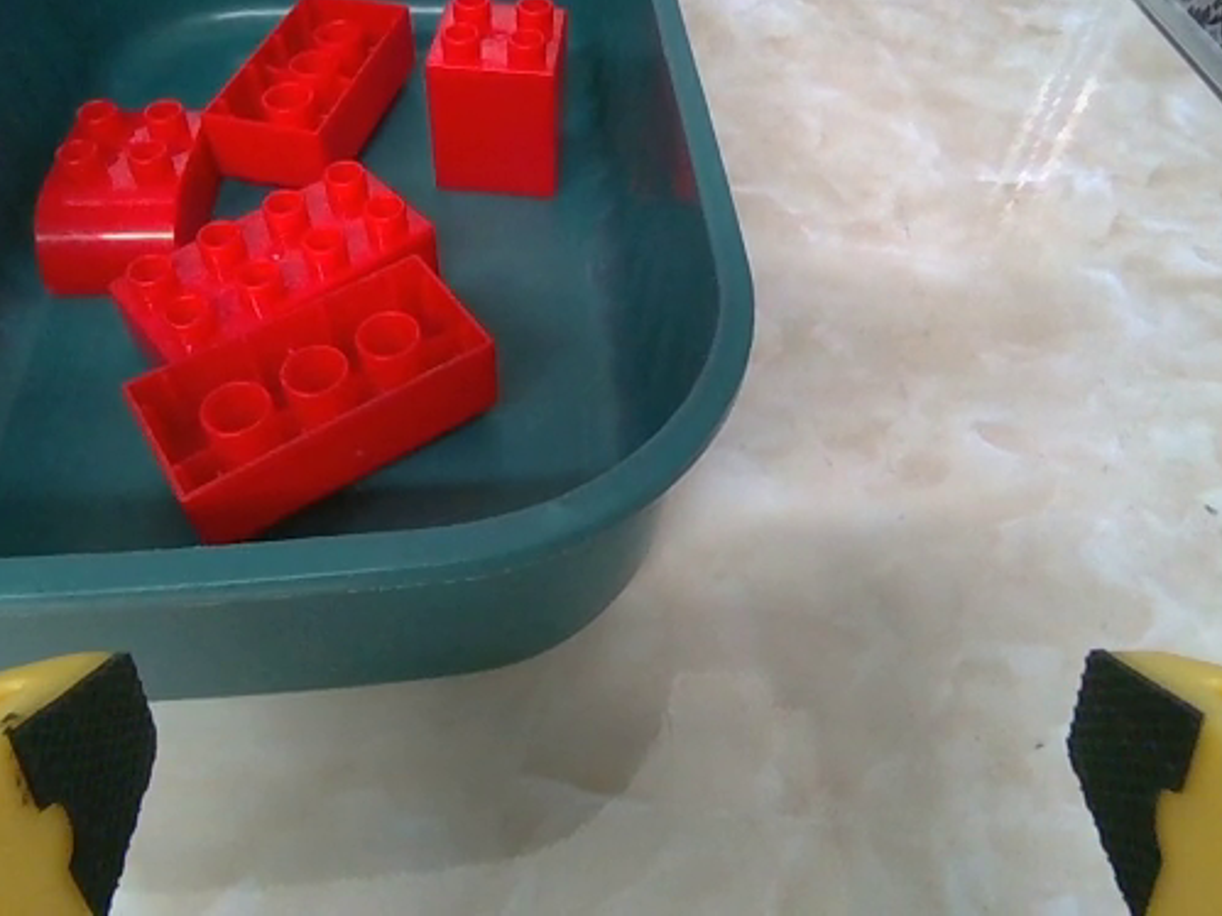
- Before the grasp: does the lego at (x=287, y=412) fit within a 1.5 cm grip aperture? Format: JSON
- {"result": false}
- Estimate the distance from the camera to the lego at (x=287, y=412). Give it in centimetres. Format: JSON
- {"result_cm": 18.4}
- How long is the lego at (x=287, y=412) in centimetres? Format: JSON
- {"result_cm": 6.3}
